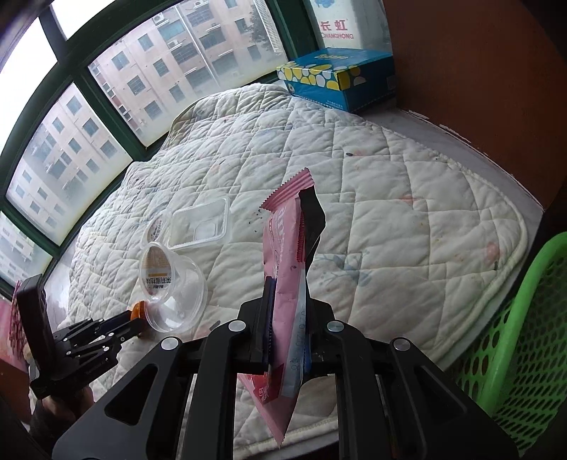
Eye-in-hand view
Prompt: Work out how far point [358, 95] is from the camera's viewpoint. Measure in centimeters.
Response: 29.3 centimeters.

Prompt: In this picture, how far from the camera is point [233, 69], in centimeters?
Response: 54.0 centimeters.

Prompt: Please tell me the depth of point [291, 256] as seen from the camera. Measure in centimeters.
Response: 8.8 centimeters.

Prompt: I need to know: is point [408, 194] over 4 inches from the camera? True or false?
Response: True.

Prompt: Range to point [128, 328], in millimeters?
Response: 181 millimeters.

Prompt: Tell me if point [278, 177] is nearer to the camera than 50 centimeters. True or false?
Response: True.

